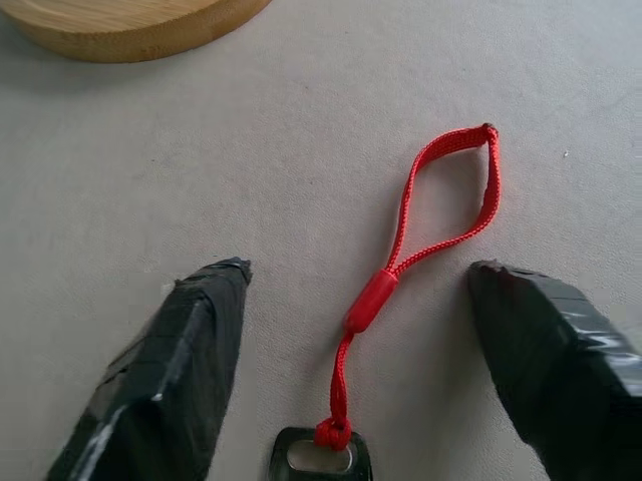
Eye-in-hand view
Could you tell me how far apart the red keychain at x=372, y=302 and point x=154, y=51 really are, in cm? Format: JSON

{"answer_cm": 11.9}

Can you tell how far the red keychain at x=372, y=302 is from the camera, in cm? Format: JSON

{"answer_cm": 9.3}

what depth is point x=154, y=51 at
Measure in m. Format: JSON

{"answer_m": 0.141}

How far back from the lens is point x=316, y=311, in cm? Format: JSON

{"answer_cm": 10.0}

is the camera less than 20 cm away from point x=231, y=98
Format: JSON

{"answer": true}

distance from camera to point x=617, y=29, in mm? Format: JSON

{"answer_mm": 135}

